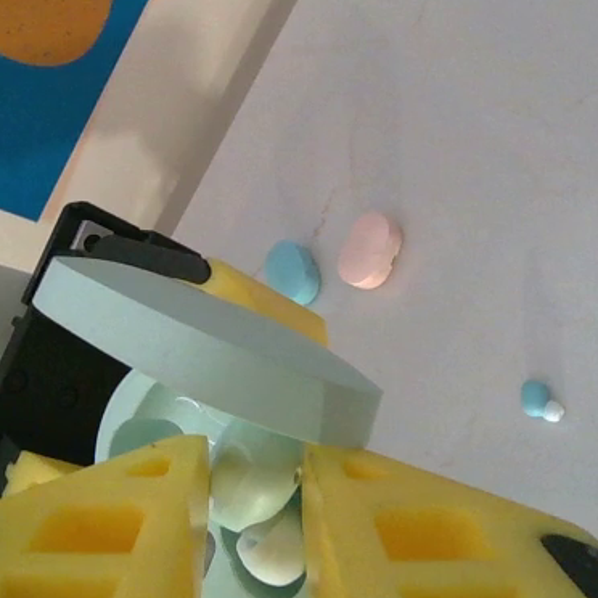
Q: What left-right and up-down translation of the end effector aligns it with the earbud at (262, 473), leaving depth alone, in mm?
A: 1 mm to the right, 2 mm down
